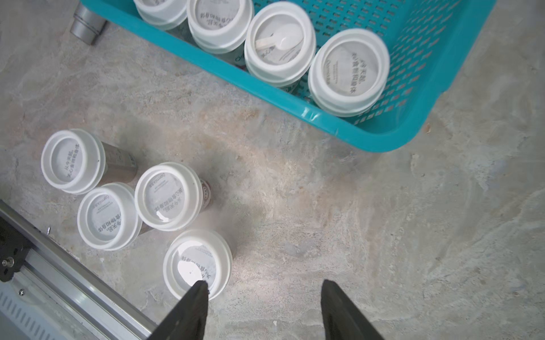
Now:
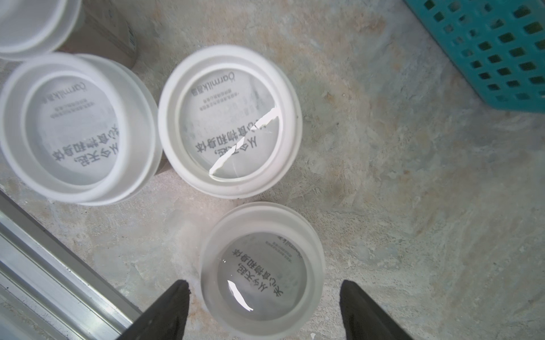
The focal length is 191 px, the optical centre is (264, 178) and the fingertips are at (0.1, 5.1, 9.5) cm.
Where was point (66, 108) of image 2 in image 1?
[102, 208]
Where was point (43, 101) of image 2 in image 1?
[93, 207]
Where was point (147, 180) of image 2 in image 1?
[137, 231]
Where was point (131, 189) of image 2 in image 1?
[130, 238]
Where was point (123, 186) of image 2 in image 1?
[126, 236]
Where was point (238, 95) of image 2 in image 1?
[168, 181]
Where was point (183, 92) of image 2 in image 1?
[145, 187]
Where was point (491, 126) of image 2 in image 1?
[345, 144]
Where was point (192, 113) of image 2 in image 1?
[151, 194]
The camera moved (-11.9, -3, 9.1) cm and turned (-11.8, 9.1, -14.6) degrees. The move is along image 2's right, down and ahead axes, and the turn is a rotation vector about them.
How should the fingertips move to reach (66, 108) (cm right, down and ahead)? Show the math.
Match in image 1: (102, 208)
Lens distortion: small
Corrected for the turn = (102, 208) rotated by (11.8, -9.1, 14.6) degrees = (41, 117)
Shift in x = 41 - 66 = -25 px
Pixels from centre = 41 - 264 = -223 px
Depth = (focal length * move right - pixels from centre * move ahead) / shift = (191 * (-11.9) - (-223) * 9.1) / (-25) = (-2272.9 - (-2029.3)) / (-25) = -243.6 / (-25) = 9.7 cm
Right of the camera ≈ -10.1 cm
Down from the camera ≈ -3.3 cm
Offset = (right, down, depth) - fingertips = (-10.1, -3.3, 9.7) - (0.1, 5.1, 9.5) = (-10.2, -8.4, 0.2) cm
Between the fingers? no
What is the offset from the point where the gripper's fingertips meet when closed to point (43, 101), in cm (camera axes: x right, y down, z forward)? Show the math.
Match in image 1: (93, 207)
Lens distortion: small
Corrected for the turn = (93, 207) rotated by (11.8, -9.1, 14.6) degrees = (29, 112)
Shift in x = 29 - 43 = -14 px
Pixels from centre = 29 - 264 = -235 px
Depth = (focal length * move right - pixels from centre * move ahead) / shift = (191 * (-11.9) - (-235) * 9.1) / (-14) = (-2272.9 - (-2138.5)) / (-14) = -134.4 / (-14) = 9.6 cm
Right of the camera ≈ -11.2 cm
Down from the camera ≈ -3.6 cm
Offset = (right, down, depth) - fingertips = (-11.2, -3.6, 9.6) - (0.1, 5.1, 9.5) = (-11.3, -8.7, 0.1) cm
Between the fingers? no
